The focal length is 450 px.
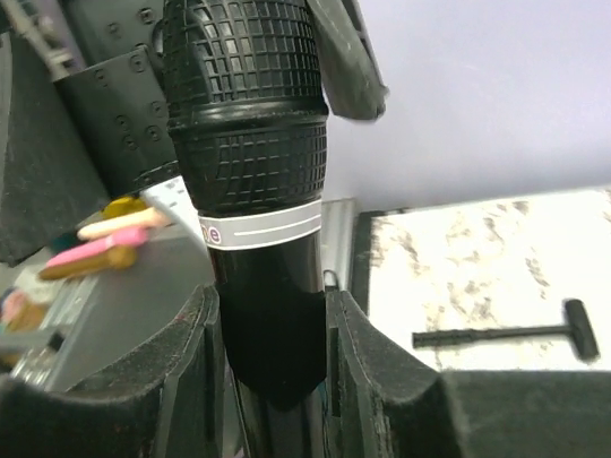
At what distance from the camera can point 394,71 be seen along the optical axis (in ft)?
2.01

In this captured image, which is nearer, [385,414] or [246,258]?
[385,414]

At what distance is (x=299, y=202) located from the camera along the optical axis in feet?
0.38

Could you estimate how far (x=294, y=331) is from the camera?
4.81 inches

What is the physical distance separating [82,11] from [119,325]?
68.0cm

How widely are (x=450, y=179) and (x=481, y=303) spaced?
23.0cm

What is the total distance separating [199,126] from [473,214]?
650 millimetres

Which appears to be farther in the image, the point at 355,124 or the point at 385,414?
the point at 355,124

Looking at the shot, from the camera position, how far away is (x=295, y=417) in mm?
128

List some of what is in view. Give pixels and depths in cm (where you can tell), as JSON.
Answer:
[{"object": "white band", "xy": [264, 229]}, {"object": "microphone", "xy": [258, 181], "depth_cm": 10.8}]

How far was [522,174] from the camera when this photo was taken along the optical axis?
27.46 inches

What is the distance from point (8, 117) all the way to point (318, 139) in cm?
9.0

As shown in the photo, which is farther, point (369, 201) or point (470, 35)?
point (369, 201)

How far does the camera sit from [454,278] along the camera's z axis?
0.62 m

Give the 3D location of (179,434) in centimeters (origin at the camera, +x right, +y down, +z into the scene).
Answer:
(-2.1, 3.4, 7.3)

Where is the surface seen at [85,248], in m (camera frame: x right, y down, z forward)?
(-0.448, 0.039, 0.894)

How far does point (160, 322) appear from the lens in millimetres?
732

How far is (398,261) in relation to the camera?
2.199ft
